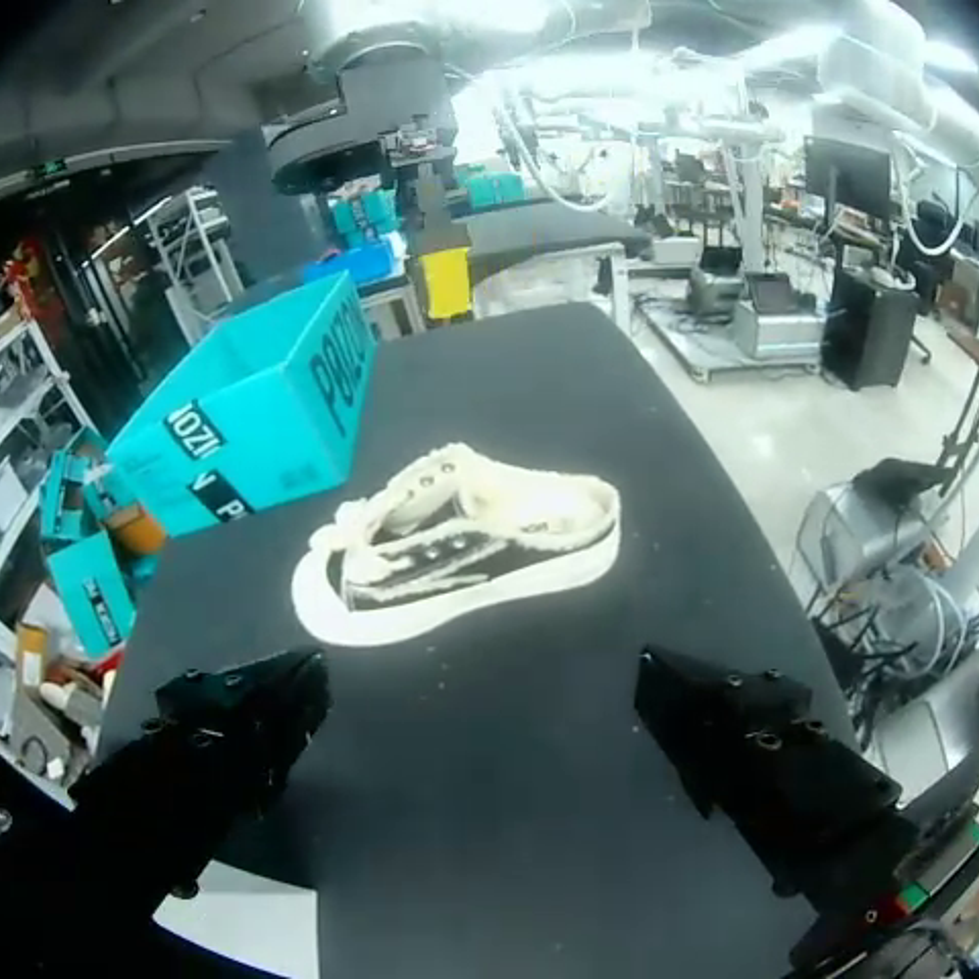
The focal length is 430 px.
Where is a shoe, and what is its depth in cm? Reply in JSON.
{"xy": [470, 531], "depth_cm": 25.0}
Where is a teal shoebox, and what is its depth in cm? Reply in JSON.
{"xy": [247, 429], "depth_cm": 39.0}
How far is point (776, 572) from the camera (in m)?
0.278
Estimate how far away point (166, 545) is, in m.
0.471
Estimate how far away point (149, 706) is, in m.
0.303
